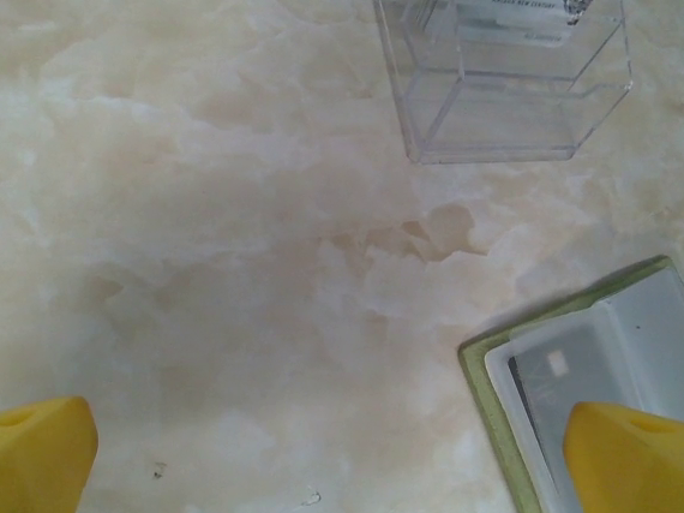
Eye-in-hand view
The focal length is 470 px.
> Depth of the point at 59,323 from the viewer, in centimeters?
Approximately 15.9 cm.
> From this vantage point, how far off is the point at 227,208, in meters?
Estimated at 0.191 m.
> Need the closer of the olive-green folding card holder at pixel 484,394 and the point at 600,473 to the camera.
Looks like the point at 600,473.
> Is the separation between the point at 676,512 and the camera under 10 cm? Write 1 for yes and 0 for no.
1
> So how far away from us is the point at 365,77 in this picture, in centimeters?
I'd say 23.2 cm.
